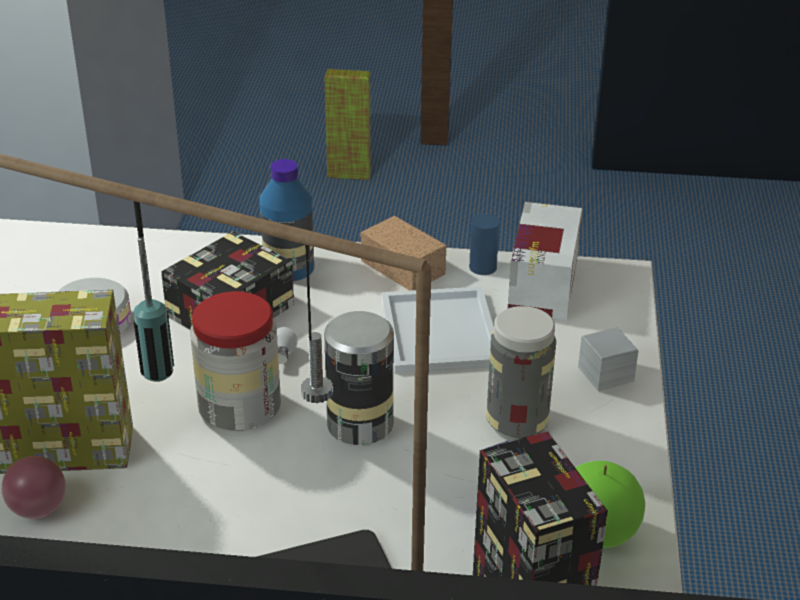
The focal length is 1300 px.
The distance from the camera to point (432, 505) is 1.21 meters.
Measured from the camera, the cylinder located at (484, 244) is 1.50 meters away.
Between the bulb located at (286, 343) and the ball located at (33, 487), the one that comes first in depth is the ball.
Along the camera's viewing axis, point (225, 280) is 1.40 meters out.
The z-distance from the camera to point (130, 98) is 2.55 meters.
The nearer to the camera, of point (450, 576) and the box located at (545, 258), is point (450, 576).
